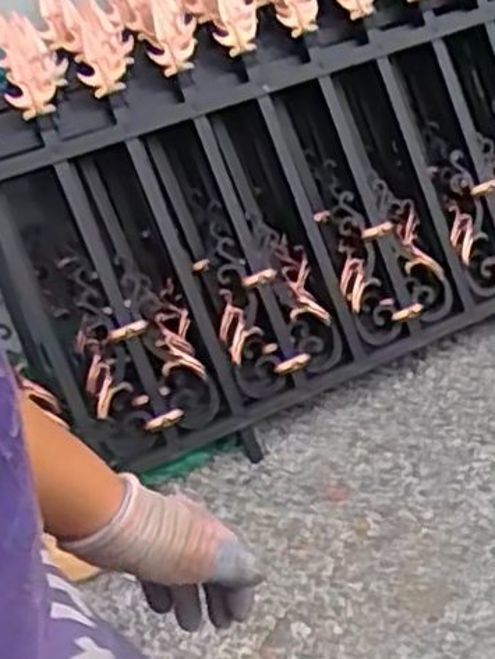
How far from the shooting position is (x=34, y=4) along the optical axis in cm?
167.3

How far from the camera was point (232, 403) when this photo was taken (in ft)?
5.389

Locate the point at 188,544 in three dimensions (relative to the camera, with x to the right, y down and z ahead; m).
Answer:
(-0.035, 0.134, 0.563)

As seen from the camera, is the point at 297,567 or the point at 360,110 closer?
the point at 297,567

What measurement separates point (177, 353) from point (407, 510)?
49.7 centimetres

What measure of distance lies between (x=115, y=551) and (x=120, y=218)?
3.976 feet

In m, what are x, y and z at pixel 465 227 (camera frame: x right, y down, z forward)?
(0.445, -0.208, 1.764)

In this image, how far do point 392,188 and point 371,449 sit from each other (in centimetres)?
50.6

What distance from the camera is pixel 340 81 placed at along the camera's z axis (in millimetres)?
1604

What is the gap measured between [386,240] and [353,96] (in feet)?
0.925

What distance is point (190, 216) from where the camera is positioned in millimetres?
1687

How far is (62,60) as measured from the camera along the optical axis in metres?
1.594

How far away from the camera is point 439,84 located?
168.0cm

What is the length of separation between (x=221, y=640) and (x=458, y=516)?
1.456ft

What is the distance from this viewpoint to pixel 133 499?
0.555 meters

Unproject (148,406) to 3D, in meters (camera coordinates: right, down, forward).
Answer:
(-0.172, 0.135, 1.604)

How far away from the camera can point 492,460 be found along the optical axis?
61.78 inches

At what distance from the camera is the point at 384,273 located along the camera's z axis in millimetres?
1706

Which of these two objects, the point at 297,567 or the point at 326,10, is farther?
the point at 326,10

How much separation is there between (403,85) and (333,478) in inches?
29.80
